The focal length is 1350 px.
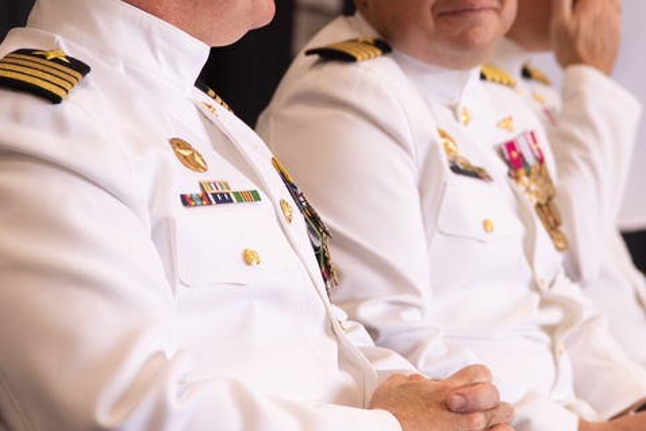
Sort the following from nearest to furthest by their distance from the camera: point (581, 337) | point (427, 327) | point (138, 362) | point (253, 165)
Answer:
point (138, 362) < point (253, 165) < point (427, 327) < point (581, 337)

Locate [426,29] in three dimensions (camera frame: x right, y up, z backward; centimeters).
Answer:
(15, 27, -192)

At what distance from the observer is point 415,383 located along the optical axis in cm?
136

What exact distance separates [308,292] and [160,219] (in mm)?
207

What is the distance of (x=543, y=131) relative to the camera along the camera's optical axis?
7.47 feet

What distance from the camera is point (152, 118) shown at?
4.35ft

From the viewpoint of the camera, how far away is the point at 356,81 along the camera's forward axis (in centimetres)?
182

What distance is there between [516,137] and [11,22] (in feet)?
3.18

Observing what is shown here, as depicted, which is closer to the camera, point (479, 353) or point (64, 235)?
point (64, 235)

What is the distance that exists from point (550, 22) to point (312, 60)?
643mm

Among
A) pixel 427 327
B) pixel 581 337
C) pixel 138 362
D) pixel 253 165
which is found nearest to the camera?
pixel 138 362

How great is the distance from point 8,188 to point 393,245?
67 cm

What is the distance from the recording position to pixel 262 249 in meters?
1.34

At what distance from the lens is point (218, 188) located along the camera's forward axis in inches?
52.6

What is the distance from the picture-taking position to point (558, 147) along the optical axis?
7.23 ft

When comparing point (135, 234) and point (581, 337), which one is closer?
point (135, 234)

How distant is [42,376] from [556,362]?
3.30ft

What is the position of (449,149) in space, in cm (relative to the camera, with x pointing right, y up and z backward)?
(18, 9, -188)

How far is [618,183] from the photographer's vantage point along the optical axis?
2.23m

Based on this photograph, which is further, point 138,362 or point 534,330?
point 534,330

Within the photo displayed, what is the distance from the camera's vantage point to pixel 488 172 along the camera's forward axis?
1.95 metres

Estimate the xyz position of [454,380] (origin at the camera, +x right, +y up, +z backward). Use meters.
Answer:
(0.13, -0.16, -1.36)

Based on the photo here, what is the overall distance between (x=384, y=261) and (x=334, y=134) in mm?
192
